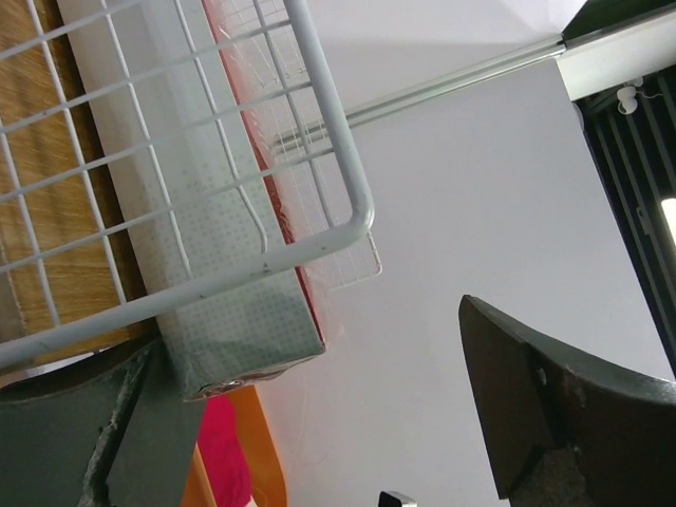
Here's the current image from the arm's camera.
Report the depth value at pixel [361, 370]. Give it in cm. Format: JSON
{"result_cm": 81}

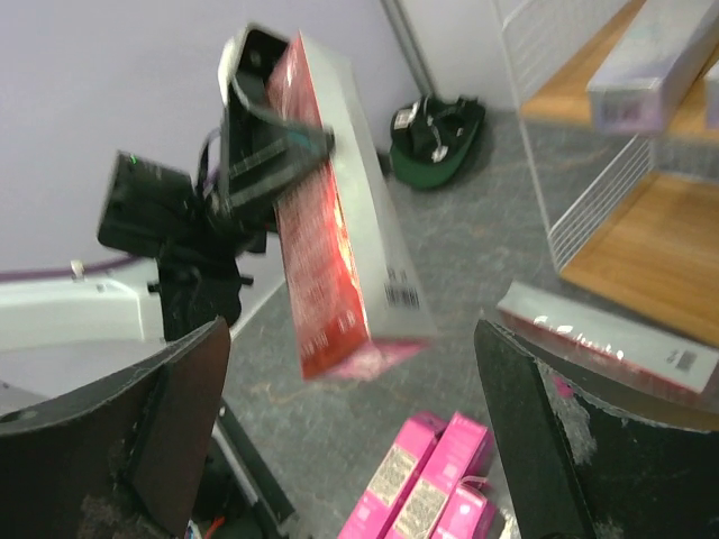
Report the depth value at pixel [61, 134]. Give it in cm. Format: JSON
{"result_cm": 59}

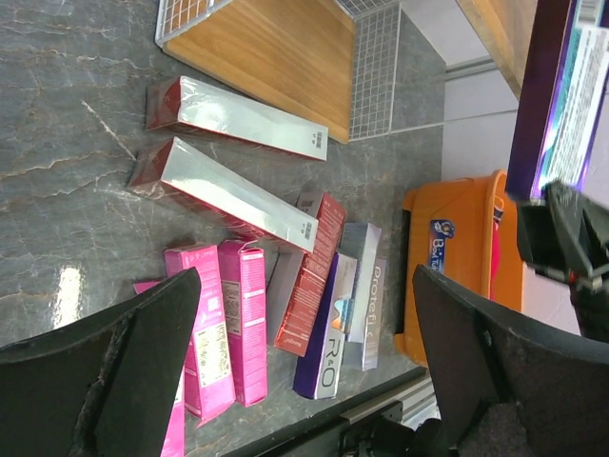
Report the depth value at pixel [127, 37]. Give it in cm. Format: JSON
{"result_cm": 32}

